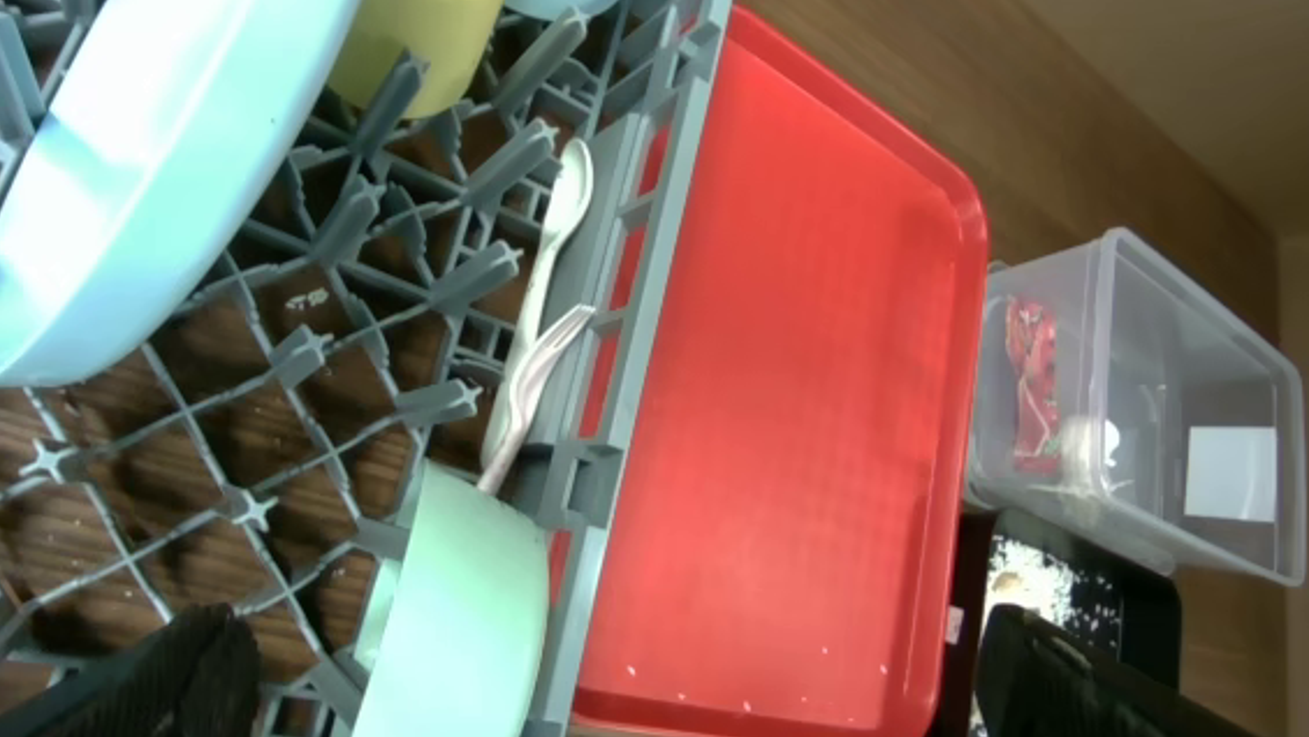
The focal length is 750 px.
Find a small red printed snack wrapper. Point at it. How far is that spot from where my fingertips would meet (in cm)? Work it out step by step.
Where the fingertips would meet: at (608, 643), depth ≈ 9.5 cm
Small red printed snack wrapper: at (1029, 318), depth ≈ 50.9 cm
Ahead = object depth - fingertip depth = 50.9 - 9.5 = 41.4 cm
Right of the fingertips ≈ 28.3 cm
Down from the fingertips ≈ -7.4 cm
Distance = √(ahead² + right² + down²) = √(41.4² + 28.3² + (-7.4)²) = 50.7 cm
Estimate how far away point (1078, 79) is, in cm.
67.9
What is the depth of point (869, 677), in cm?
46.3
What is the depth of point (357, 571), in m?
0.313
